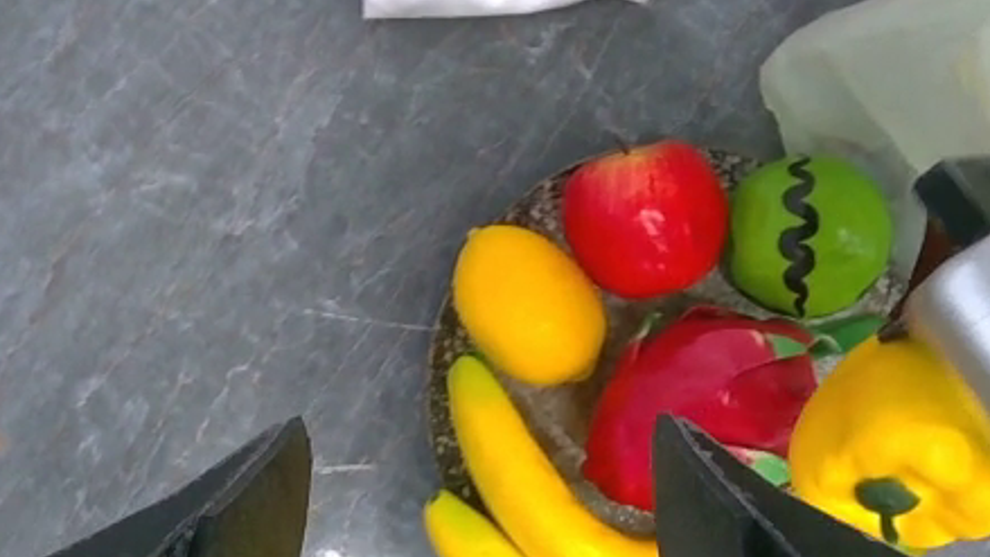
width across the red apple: 3.1 inches
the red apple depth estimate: 16.2 inches
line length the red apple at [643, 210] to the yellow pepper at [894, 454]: 6.4 inches
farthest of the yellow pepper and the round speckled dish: the round speckled dish
